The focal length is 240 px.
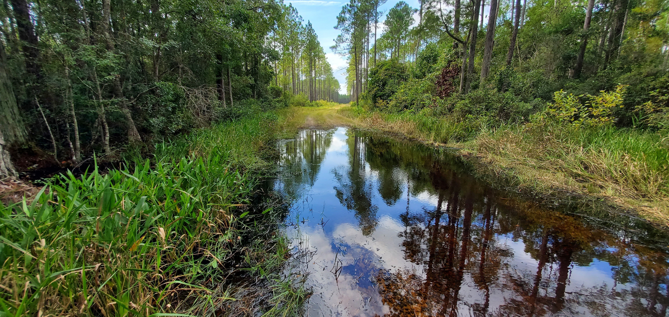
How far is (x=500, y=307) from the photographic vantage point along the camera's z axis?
215 centimetres

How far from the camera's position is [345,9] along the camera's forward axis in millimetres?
21453

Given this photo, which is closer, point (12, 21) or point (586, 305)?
point (586, 305)

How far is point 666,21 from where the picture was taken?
9.13 m

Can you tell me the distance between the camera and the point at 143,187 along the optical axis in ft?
8.98

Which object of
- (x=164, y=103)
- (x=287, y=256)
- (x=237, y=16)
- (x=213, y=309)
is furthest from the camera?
(x=237, y=16)

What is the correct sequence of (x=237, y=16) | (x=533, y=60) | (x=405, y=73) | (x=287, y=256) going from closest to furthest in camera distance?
(x=287, y=256)
(x=237, y=16)
(x=533, y=60)
(x=405, y=73)

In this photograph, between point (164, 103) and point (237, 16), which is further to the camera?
point (237, 16)

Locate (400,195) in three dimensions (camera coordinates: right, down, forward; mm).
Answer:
(1389, 764, 4977)

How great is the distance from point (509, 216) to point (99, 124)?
27.3 feet

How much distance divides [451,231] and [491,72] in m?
11.5

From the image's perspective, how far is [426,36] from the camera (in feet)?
33.2

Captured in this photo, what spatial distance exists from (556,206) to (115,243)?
19.4 ft

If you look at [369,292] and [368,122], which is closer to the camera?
[369,292]

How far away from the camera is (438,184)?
547 centimetres

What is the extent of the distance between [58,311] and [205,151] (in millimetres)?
4239

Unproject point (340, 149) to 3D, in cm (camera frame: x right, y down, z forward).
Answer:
(26, -39, 988)

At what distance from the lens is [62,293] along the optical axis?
1.49m

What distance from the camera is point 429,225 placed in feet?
12.1

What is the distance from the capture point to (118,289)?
1644 mm

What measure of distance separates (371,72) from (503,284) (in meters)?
19.2

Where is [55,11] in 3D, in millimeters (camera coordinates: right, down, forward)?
(-5258, -2778, 4492)

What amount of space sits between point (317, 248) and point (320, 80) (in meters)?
52.7
